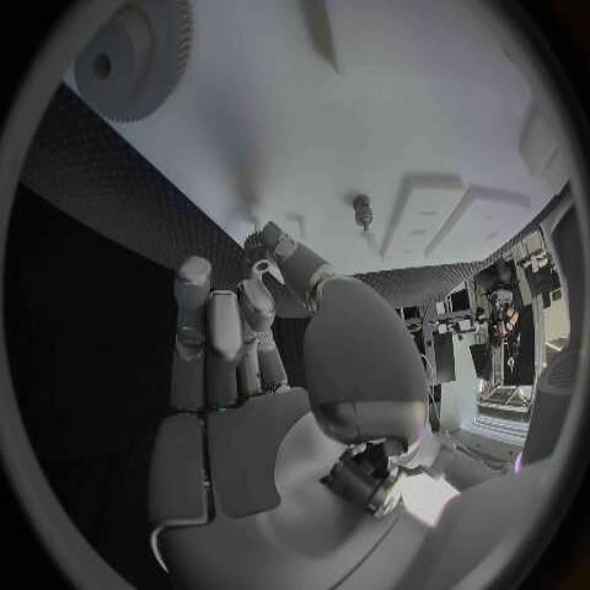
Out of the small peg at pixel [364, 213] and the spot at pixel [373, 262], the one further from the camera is the spot at pixel [373, 262].
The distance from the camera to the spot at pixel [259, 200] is 12.3 cm.
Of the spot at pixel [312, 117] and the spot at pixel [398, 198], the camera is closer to the spot at pixel [312, 117].
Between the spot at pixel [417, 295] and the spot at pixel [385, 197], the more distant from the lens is the spot at pixel [417, 295].
